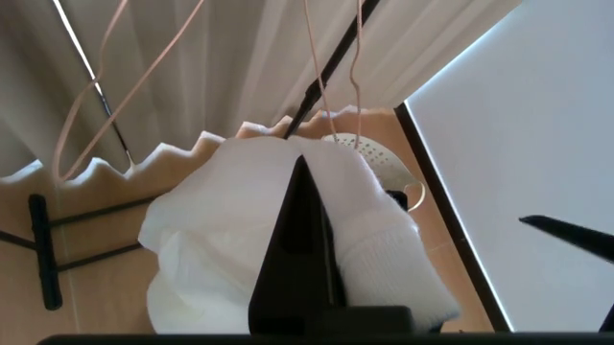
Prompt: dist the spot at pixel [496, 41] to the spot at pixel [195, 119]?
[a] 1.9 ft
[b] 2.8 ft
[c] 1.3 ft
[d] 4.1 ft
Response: d

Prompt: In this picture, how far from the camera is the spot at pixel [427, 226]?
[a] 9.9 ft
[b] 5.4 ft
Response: b

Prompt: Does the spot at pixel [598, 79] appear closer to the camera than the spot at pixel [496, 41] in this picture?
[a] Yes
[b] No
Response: a

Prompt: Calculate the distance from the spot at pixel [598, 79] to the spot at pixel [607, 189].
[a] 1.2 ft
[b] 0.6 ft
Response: a

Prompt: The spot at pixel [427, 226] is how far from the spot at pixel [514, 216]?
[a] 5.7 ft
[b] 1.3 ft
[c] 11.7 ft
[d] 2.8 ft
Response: b

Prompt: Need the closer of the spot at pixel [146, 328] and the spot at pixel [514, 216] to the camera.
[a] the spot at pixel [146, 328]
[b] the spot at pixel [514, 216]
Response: a

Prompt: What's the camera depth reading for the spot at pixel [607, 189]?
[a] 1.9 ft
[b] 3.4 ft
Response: b

